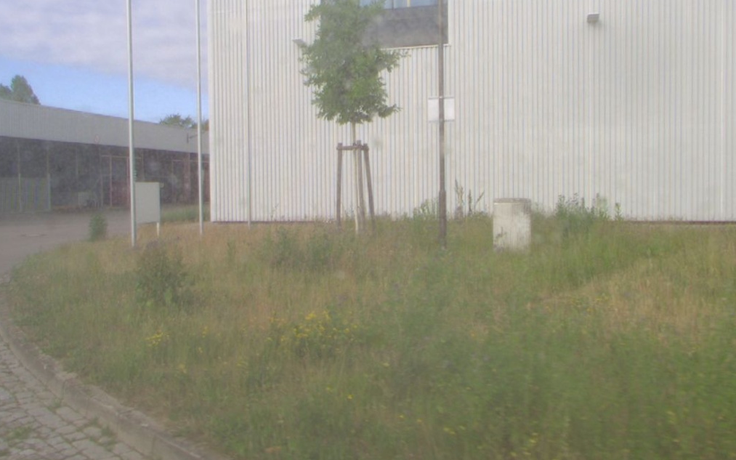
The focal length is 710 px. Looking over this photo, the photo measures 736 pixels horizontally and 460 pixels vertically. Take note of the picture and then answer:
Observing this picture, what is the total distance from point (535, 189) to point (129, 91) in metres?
13.2

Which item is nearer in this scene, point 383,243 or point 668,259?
point 668,259

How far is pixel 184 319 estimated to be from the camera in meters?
6.64

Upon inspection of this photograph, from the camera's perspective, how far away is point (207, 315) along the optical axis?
6.75m

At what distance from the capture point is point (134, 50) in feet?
47.7

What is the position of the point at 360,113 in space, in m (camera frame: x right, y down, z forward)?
(-0.18, -2.28, 14.34)

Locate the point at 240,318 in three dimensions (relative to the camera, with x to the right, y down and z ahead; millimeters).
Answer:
(-1317, 873, 7282)

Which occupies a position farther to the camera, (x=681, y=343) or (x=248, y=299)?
(x=248, y=299)

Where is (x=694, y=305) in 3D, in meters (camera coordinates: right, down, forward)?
(3.36, 0.75, 7.68)

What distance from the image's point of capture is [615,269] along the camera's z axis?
10.8m

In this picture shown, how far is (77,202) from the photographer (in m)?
41.6

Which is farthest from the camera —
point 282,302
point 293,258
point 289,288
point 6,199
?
point 6,199

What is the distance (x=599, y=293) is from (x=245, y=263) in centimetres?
505

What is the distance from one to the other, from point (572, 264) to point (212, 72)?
17.8 meters

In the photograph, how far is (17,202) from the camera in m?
35.6

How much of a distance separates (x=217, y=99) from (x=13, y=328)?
60.7ft

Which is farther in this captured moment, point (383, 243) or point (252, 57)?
point (252, 57)

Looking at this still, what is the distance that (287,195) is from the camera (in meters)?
24.4

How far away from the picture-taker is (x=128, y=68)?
14.3 m

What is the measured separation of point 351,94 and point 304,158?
10586mm

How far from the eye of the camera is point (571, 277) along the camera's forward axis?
32.2ft

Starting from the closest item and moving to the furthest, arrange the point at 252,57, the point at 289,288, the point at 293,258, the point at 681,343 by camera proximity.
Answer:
the point at 681,343 < the point at 289,288 < the point at 293,258 < the point at 252,57

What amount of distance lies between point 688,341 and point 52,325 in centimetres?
596
